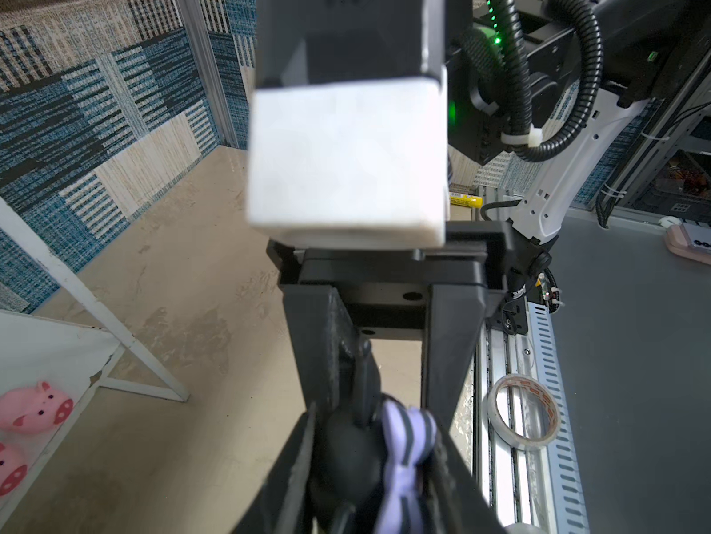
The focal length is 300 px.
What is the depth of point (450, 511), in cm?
6.0
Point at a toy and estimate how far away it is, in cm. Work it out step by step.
Pixel: (28, 410)
Edges: (23, 388), (38, 432)
Size in pixels = sqrt((38 - 23)**2 + (432 - 388)**2) = 46 px
True size ~ 3.5 cm
Depth = focal length * true size / size in pixels = 300 * 3.5 / 46 = 22.8 cm
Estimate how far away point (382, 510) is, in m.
0.071
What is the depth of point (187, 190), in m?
0.705
